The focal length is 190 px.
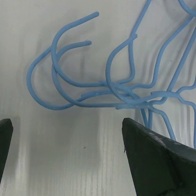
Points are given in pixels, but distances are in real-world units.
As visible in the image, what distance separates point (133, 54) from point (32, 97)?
10.9cm

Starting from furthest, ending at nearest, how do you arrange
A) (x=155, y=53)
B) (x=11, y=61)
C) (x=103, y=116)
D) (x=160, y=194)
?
(x=155, y=53)
(x=103, y=116)
(x=11, y=61)
(x=160, y=194)

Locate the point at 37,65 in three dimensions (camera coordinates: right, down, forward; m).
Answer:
(-0.056, -0.030, 0.171)

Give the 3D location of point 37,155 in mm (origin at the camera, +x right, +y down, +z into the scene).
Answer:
(-53, 51, 164)

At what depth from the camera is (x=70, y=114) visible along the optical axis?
17.7 cm

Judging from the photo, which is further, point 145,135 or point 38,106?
point 38,106

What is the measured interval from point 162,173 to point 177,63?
15.4 centimetres

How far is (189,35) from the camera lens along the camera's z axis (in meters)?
0.227

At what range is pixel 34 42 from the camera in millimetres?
173

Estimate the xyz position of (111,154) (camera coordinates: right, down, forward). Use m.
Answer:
(0.011, 0.053, 0.185)

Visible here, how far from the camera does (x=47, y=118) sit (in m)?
0.170

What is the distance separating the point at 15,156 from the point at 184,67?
0.192 meters

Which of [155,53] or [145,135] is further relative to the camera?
[155,53]

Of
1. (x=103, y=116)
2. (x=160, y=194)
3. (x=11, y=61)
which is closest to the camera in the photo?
(x=160, y=194)

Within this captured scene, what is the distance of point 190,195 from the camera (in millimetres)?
74

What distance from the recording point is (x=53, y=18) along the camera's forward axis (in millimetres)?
181

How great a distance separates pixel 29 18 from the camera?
173 mm

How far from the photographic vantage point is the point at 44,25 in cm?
17.7

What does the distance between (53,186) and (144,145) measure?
0.098 meters

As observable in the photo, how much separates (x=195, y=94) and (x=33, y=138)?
173mm

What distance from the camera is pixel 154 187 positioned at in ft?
0.331

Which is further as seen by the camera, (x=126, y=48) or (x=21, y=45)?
(x=126, y=48)
